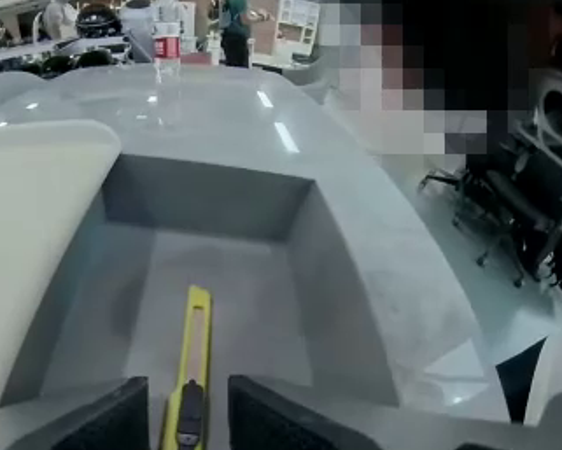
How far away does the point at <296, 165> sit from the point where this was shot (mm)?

Approx. 315 mm.

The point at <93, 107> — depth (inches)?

Approx. 14.2 in.

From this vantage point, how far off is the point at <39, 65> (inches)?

Approx. 56.7 in.

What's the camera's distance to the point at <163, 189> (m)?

Approx. 0.159 m.

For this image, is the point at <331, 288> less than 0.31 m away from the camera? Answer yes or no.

Yes.

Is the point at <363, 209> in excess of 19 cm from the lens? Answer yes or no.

Yes.

